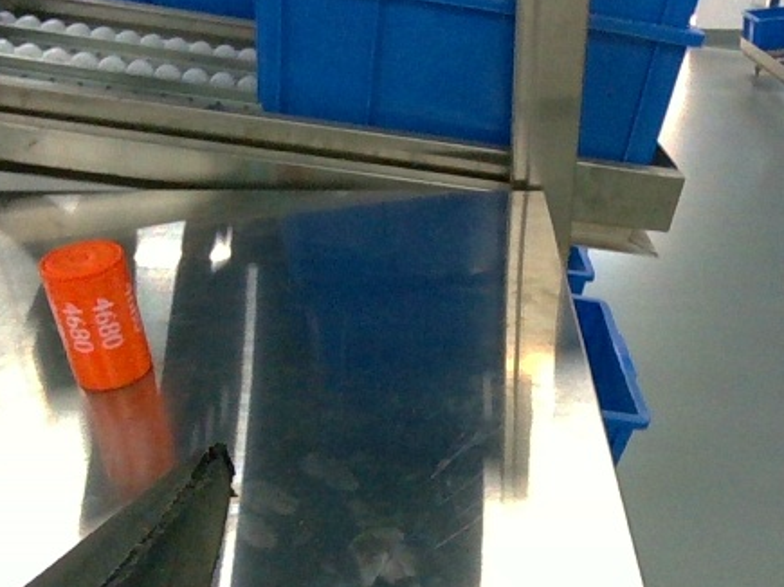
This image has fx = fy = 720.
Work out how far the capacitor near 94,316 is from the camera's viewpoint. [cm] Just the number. 42.0
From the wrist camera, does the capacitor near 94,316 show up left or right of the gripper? left
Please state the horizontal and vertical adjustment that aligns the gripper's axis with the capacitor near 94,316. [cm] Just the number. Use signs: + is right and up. (-22.3, -14.7)
